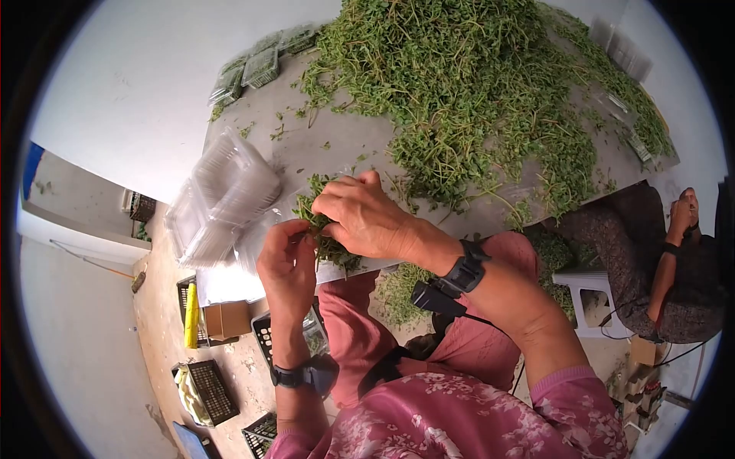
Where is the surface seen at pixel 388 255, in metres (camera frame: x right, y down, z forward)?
(0.014, 0.021, 0.252)

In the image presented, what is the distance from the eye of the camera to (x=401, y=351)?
489 mm

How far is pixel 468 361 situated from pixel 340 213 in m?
0.326

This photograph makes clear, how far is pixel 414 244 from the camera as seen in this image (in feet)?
0.792

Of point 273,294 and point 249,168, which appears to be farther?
point 249,168

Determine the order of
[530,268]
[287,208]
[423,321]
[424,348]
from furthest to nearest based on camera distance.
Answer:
[423,321], [424,348], [287,208], [530,268]

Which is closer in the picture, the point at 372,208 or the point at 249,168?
the point at 372,208

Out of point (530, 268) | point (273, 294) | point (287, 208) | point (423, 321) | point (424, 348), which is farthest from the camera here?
point (423, 321)

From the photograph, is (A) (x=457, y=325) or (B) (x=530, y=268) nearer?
(B) (x=530, y=268)

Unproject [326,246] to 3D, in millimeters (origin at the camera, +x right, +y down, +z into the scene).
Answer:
(-69, 13, 322)

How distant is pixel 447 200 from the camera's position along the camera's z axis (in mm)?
334

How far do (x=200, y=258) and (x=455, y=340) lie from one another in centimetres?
47.5

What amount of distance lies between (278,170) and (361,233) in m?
0.284

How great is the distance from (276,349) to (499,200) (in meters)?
0.374

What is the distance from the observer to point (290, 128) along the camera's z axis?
17.37 inches

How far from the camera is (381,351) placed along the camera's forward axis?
18.74 inches

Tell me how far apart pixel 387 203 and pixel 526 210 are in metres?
0.224

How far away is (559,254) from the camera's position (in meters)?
0.908

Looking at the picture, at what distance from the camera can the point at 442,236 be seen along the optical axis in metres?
0.254

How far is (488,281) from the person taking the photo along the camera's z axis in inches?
9.42

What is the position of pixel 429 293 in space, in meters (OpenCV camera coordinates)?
(0.062, 0.066, 0.265)

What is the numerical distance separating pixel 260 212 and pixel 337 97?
0.291m

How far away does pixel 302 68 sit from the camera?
484 millimetres
